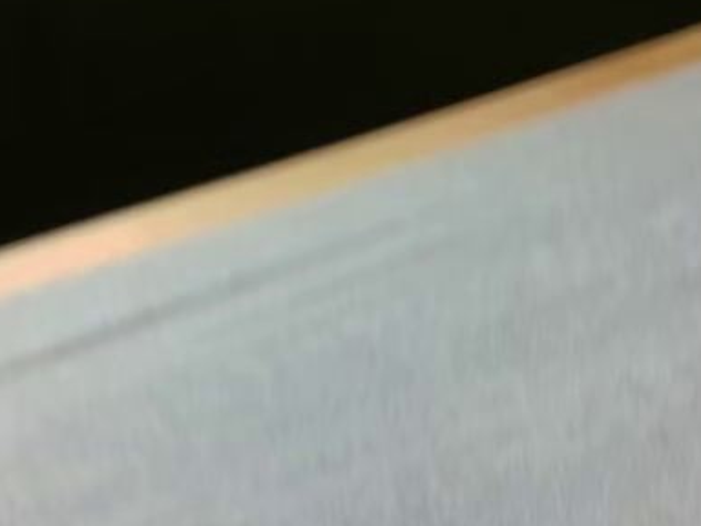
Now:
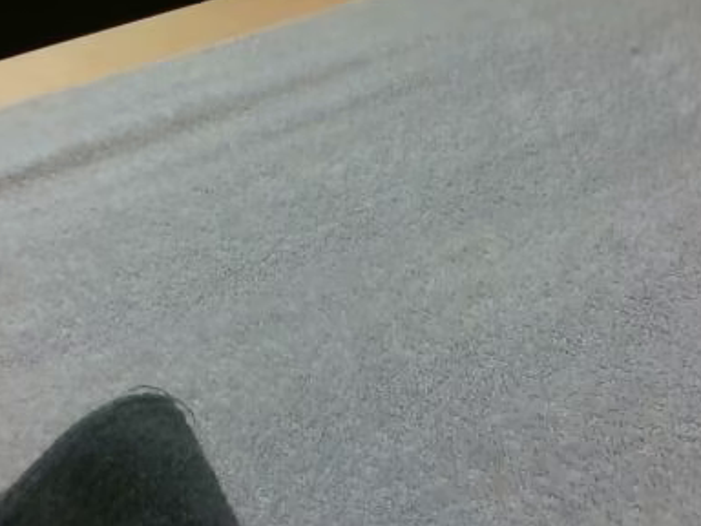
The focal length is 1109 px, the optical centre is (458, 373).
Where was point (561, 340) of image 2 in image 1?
[585, 477]
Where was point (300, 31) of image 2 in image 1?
[341, 199]
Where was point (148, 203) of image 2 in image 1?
[206, 360]
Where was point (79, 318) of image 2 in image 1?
[144, 468]
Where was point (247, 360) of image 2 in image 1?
[297, 503]
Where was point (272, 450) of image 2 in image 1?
out of view
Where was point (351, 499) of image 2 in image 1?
out of view
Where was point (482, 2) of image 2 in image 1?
[506, 168]
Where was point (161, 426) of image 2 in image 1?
out of view
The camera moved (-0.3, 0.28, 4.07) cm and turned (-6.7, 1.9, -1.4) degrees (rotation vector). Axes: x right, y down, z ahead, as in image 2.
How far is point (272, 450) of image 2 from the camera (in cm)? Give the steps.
Match in image 1: out of view, so can't triangulate
Depth by eye ≈ 42.2 cm
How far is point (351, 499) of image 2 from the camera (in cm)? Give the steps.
Match in image 1: out of view, so can't triangulate
Depth by eye ≈ 40.2 cm
